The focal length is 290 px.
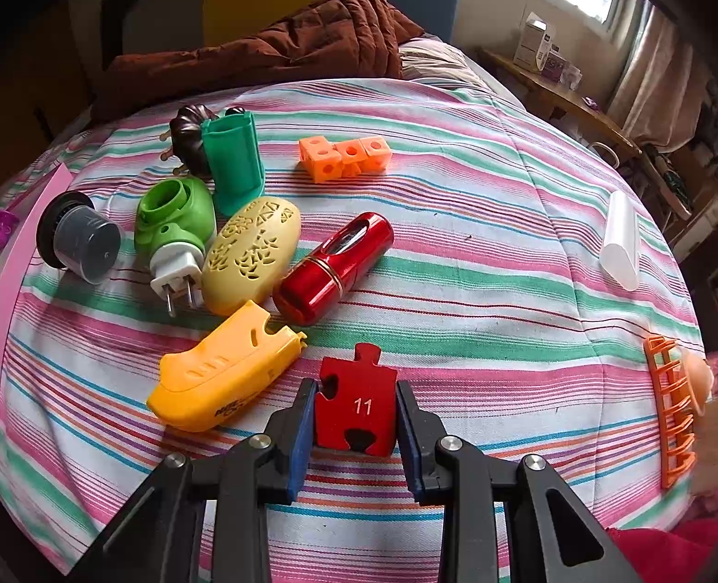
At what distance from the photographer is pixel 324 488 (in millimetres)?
95

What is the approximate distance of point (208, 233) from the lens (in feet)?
0.453

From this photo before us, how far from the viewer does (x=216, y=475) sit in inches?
2.40

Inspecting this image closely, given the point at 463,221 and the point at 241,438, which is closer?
the point at 241,438

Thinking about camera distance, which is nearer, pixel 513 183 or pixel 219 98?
pixel 513 183

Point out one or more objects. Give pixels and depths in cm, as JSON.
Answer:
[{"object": "bed", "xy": [472, 248], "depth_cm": 17.2}]

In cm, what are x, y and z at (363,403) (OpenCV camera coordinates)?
(0.2, 4.2, 10.2)

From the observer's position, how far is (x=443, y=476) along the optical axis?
6.5 centimetres

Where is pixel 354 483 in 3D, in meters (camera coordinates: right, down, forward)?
(-0.001, 0.077, 0.097)

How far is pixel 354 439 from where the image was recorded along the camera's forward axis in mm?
95

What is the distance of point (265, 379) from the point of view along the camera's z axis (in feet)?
0.347

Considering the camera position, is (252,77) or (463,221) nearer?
(463,221)

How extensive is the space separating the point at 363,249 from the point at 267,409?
0.284 ft

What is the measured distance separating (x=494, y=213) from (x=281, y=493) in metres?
0.214

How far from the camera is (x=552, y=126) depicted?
33.5 centimetres

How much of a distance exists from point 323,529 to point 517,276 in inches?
6.93

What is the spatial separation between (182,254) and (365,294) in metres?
0.096

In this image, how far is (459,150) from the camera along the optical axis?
9.19 inches
